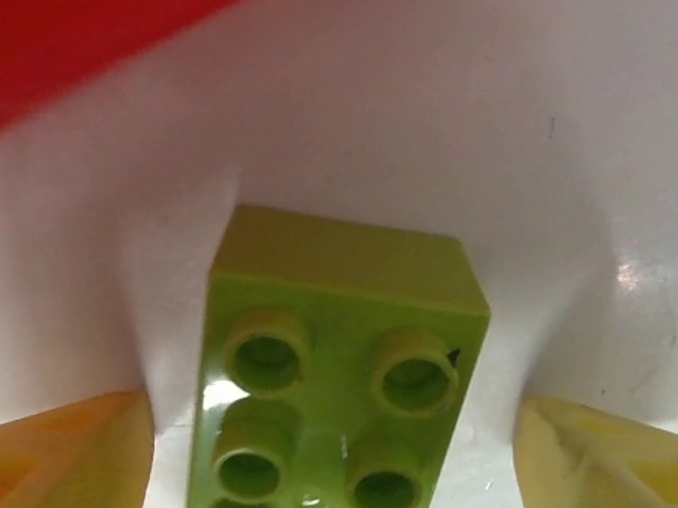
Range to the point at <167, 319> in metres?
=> 0.086 m
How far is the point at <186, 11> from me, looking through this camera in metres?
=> 0.067 m
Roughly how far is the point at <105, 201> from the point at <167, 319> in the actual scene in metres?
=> 0.020 m
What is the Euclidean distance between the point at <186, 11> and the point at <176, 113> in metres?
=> 0.012 m
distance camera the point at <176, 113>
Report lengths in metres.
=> 0.072 m
